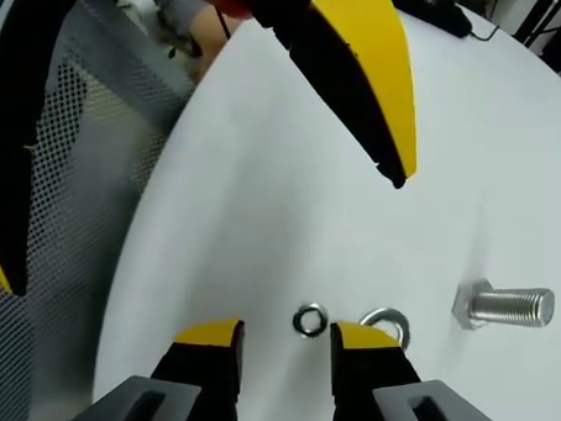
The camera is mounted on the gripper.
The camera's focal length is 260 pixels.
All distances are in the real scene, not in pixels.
the spot at 157,74 distance from the spot at 473,146 = 0.239 m.
the spot at 242,174 distance to camera = 0.157 m.
3D distance between the spot at 450,79 and the spot at 278,310 = 0.232 m.
the spot at 278,310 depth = 0.137 m.
depth reading for the spot at 157,74 = 0.150 m.
farther from lens, the spot at 450,79 or the spot at 157,280 = The spot at 450,79.
distance camera to the spot at 473,146 = 0.159 m.
measured depth of the spot at 78,348 = 0.137 m.
